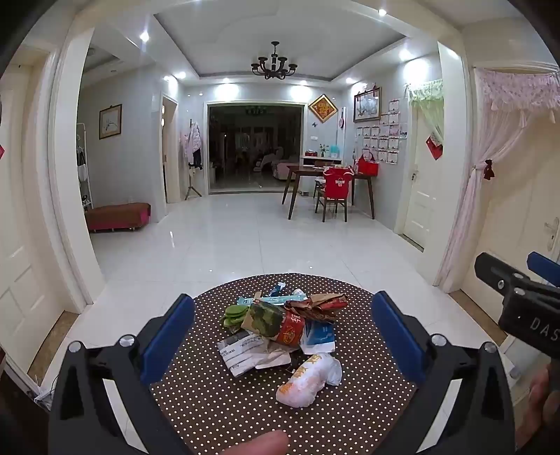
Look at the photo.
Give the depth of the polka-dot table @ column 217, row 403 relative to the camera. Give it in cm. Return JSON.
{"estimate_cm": 24.9}
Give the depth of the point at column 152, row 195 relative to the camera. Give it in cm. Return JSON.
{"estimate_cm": 277.7}
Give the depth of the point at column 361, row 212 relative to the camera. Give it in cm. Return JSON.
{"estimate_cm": 357.1}
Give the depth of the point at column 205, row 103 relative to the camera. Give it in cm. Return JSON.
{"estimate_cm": 368.3}
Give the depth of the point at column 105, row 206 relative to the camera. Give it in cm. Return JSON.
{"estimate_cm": 254.5}
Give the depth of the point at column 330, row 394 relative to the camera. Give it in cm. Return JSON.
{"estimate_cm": 27.0}
